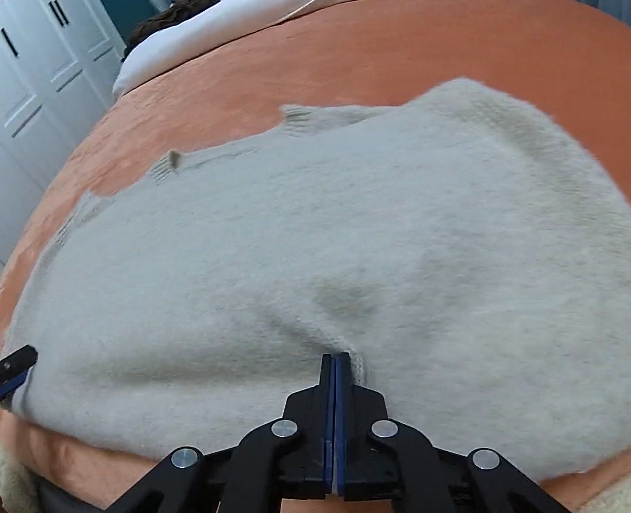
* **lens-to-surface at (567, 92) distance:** 9 in
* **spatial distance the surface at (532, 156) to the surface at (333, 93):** 9 in
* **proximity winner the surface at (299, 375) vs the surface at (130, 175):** the surface at (299, 375)
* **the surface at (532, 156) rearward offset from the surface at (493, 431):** 2 in
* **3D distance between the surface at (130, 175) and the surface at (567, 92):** 21 in
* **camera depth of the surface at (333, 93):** 12 in
